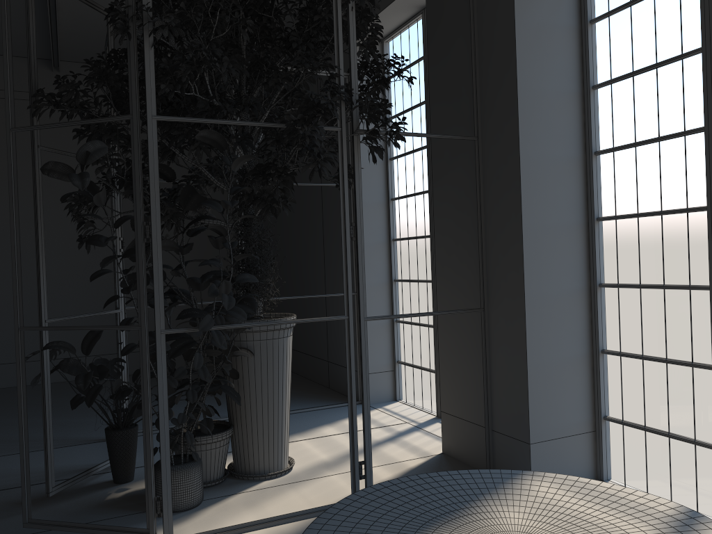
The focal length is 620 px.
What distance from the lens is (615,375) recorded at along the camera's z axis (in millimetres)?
3856

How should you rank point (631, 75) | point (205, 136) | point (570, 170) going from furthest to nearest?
1. point (570, 170)
2. point (631, 75)
3. point (205, 136)

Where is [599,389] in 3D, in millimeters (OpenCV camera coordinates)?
(1555, 783, 3933)

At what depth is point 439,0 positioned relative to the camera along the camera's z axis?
176 inches

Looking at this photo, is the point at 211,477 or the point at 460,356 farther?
the point at 460,356

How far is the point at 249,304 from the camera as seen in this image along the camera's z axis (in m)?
3.87

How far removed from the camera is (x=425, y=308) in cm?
588

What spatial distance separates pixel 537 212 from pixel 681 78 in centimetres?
105

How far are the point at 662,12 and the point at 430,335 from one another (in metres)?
3.31

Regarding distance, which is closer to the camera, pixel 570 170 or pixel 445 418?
pixel 570 170

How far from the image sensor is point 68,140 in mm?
8347

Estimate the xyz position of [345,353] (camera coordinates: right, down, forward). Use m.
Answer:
(-0.12, 0.95, 6.74)

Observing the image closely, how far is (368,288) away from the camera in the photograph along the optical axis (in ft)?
20.8

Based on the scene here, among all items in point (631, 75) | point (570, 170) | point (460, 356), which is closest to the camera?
point (631, 75)

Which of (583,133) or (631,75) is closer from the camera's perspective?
(631,75)

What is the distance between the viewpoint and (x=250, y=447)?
4.22 meters

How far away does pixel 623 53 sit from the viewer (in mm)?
3712

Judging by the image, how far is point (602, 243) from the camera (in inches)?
154

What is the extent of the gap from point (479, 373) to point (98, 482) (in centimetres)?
274

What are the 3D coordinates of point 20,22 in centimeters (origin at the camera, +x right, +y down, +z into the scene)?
(-381, -278, 701)

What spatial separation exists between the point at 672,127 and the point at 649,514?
208 centimetres

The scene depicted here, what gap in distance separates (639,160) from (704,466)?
5.73ft

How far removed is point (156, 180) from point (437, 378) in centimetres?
338
